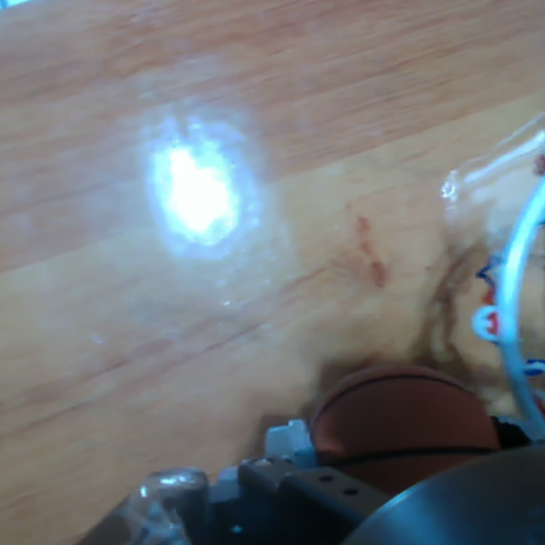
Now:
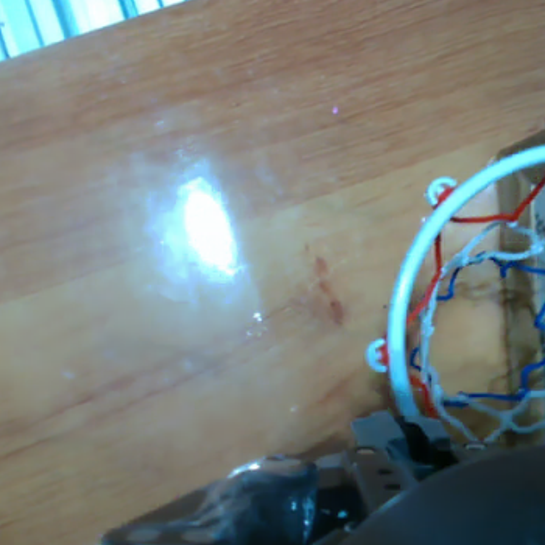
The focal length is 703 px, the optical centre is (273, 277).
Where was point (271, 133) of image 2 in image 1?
[314, 83]
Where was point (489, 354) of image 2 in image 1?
[533, 318]
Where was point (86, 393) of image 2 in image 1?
[118, 357]
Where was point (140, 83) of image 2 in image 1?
[174, 27]
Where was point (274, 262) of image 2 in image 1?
[316, 221]
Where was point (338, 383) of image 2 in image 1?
[382, 349]
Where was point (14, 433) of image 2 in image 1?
[43, 399]
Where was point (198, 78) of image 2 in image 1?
[236, 23]
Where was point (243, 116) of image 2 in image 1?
[284, 64]
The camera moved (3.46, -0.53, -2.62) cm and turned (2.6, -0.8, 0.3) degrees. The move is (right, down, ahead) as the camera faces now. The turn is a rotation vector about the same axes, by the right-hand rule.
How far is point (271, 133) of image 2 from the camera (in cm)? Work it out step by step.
Same point in image 1: (314, 83)
Lens distortion: small
Corrected for the turn = (314, 83) rotated by (-2.6, 0.8, -0.3) degrees = (322, 117)
Disparity in x = 322 - 271 = 51 px
Pixels from centre = 322 - 273 = 49 px
Depth = (focal length × move right - pixels from centre × move ahead) / disparity = (703 × 3.46 - 49 × (-2.62)) / 51 = (2432.38 - (-128.38)) / 51 = 2560.76 / 51 = 50.2 cm
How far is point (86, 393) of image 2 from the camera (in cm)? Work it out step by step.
Same point in image 1: (118, 357)
Lens distortion: small
Corrected for the turn = (118, 357) rotated by (-2.6, 0.8, -0.3) degrees = (128, 390)
Disparity in x = 128 - 86 = 42 px
Pixels from centre = 128 - 273 = -145 px
Depth = (focal length × move right - pixels from centre × move ahead) / disparity = (703 × 3.46 - (-145) × (-2.62)) / 42 = (2432.38 - 379.9) / 42 = 2052.48 / 42 = 48.9 cm
